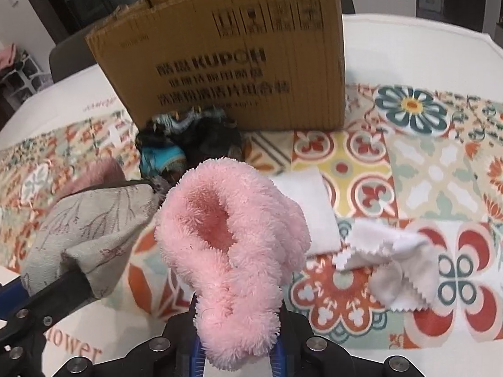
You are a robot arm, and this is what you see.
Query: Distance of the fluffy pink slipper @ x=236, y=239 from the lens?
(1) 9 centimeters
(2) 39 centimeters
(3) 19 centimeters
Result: 1
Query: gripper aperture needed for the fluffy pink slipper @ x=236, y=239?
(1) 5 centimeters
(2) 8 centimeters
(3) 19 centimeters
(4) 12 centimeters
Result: 1
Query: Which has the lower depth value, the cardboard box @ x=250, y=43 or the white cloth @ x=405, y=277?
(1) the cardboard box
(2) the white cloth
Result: 2
